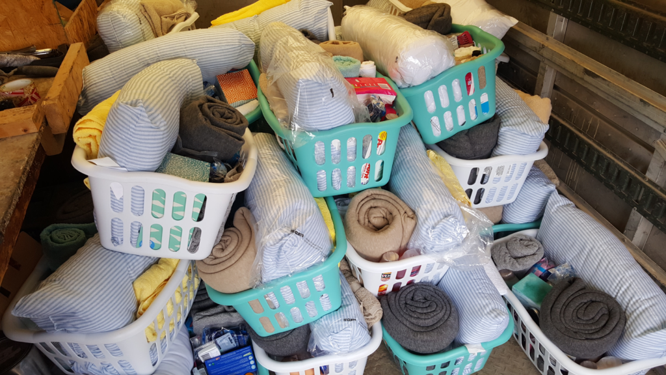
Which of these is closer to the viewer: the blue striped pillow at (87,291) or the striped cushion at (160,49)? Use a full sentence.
Of the blue striped pillow at (87,291) and the striped cushion at (160,49), the one in front from the camera's view is the blue striped pillow.
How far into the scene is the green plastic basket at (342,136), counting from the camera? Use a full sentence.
From where the picture was taken, the green plastic basket at (342,136) is about 1.61 meters away.
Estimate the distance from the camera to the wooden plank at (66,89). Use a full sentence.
The image puts the wooden plank at (66,89) at a depth of 1.61 meters.
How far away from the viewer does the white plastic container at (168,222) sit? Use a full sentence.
Looking through the camera, the white plastic container at (168,222) is about 1.48 meters away.
